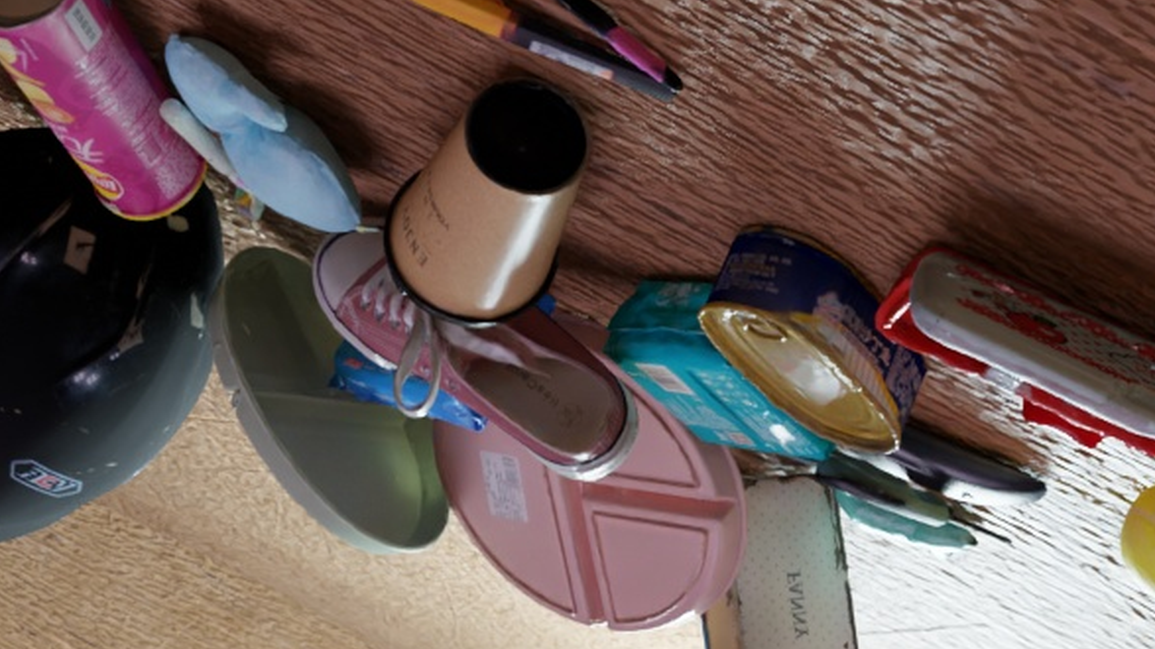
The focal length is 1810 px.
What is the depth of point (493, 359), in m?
0.965
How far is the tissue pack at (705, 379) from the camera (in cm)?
99.4
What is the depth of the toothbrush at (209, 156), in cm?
105.8
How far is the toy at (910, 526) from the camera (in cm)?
113.2
